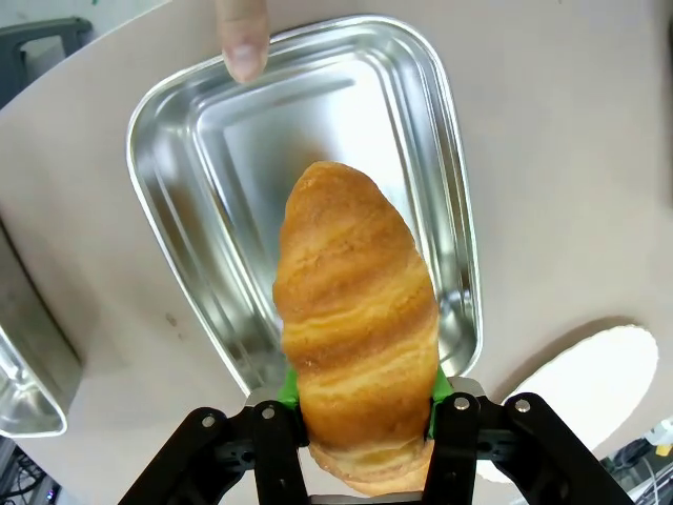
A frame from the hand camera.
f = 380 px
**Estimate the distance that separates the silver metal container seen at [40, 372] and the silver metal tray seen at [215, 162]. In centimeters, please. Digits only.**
17.9

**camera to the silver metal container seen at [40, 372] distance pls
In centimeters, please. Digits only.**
18.6

